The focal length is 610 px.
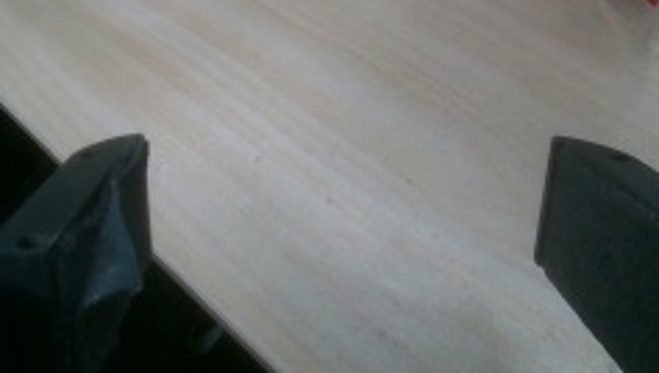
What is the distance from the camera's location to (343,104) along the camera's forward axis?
160 mm

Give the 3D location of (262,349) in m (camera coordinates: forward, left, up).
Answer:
(0.132, 0.015, -0.035)

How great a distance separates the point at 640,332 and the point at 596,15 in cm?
11.7

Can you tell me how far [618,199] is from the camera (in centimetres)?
8.3

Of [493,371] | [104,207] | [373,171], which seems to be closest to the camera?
[104,207]

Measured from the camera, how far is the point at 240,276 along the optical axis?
14.0 cm

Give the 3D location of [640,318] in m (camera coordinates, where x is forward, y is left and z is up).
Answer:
(0.080, -0.039, -0.016)

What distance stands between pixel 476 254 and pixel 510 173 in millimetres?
23

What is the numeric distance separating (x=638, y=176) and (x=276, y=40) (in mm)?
111

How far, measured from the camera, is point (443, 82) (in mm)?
161

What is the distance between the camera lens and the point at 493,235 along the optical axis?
0.141 meters

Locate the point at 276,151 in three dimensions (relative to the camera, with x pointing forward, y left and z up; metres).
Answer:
(0.155, 0.014, 0.009)

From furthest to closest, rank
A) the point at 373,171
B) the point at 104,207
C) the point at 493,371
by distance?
1. the point at 373,171
2. the point at 493,371
3. the point at 104,207

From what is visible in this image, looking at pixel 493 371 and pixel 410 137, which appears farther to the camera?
pixel 410 137

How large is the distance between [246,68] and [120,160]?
0.283ft

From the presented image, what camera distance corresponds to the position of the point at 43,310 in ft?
0.205

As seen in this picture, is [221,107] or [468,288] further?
[221,107]

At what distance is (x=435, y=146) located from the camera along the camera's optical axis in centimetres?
15.3

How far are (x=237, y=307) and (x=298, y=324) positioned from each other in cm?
1.4

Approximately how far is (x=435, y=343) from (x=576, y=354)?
28mm

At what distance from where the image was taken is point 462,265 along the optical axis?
5.46 inches

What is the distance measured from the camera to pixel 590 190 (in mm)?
89

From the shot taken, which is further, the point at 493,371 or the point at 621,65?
the point at 621,65
